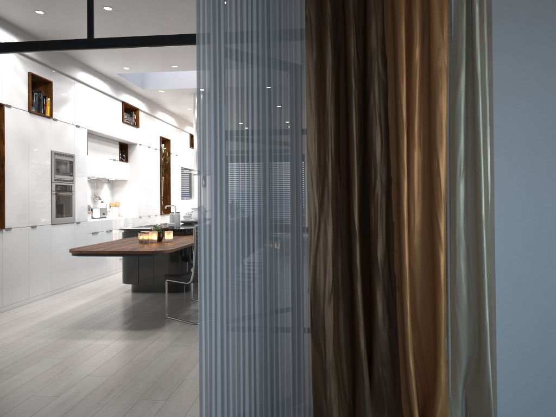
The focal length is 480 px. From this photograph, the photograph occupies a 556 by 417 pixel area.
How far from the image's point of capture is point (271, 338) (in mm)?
2273

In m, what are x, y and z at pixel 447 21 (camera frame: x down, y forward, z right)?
(-0.77, 2.14, 0.75)

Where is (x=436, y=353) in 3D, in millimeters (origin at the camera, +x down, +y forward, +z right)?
(672, 2057, 679)

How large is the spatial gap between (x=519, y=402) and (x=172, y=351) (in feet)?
8.95

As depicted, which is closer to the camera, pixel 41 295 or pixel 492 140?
pixel 492 140

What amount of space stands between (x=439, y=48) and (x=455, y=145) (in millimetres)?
438

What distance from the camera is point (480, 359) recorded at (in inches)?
81.9

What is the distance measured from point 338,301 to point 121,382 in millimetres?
1997

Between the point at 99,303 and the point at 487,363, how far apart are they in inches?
198

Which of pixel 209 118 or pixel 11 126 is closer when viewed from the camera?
pixel 209 118

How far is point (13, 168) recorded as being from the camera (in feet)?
18.8

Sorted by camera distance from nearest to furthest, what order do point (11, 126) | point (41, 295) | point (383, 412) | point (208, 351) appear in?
point (383, 412), point (208, 351), point (11, 126), point (41, 295)

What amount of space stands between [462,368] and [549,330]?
0.44m

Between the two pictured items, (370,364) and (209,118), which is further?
(209,118)

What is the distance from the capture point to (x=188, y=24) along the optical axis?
8.49 ft

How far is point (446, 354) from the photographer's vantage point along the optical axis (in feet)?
7.11

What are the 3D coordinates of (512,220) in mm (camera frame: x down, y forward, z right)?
(111, 2192, 1069)

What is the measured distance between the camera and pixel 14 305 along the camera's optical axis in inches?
225

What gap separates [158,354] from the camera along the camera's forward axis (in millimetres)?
3948

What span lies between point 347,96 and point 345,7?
1.31 feet

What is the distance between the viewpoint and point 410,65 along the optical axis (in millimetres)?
2159

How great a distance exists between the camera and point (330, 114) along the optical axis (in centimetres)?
213

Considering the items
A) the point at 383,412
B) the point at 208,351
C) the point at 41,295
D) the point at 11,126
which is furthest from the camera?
the point at 41,295
